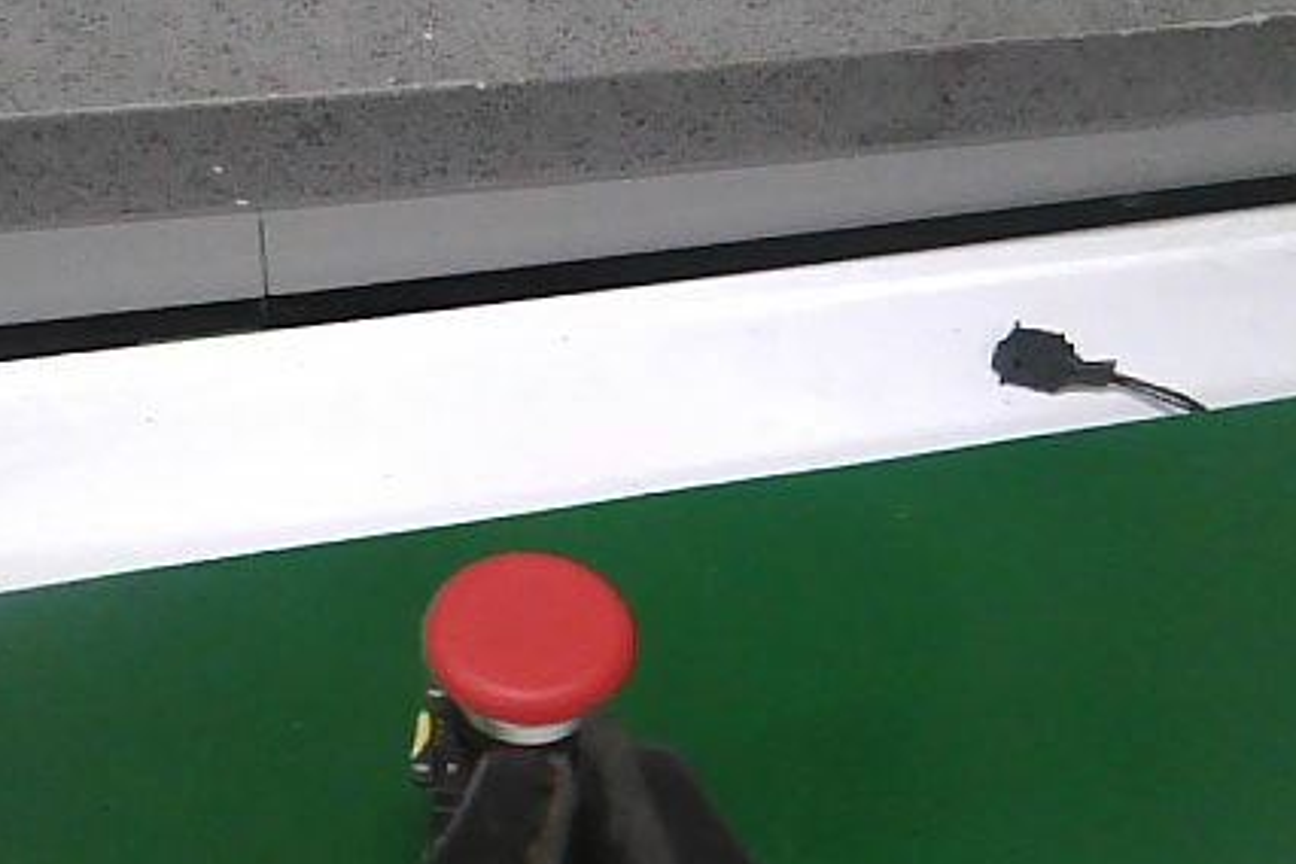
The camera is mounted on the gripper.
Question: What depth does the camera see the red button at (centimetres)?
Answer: around 25.0 centimetres

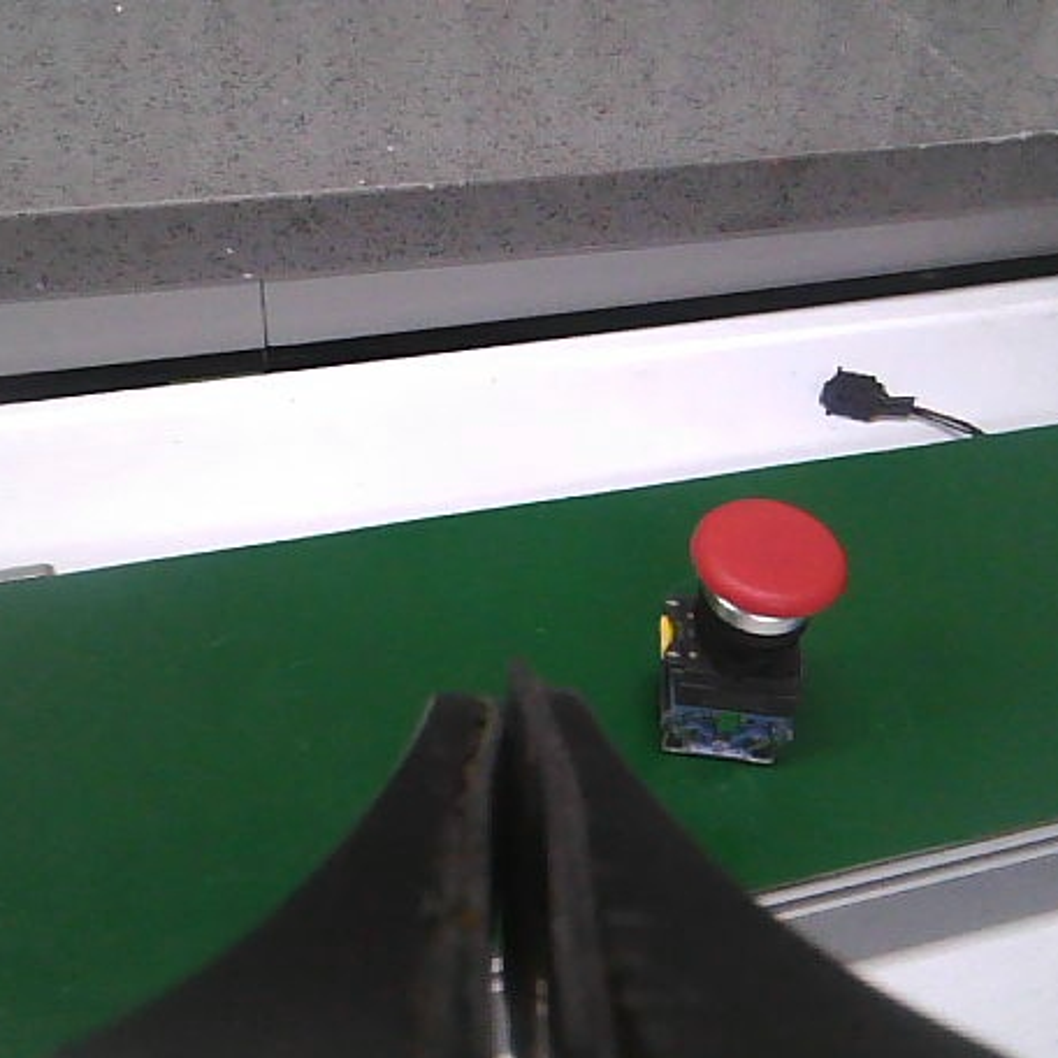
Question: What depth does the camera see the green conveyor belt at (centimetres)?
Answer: around 30.8 centimetres

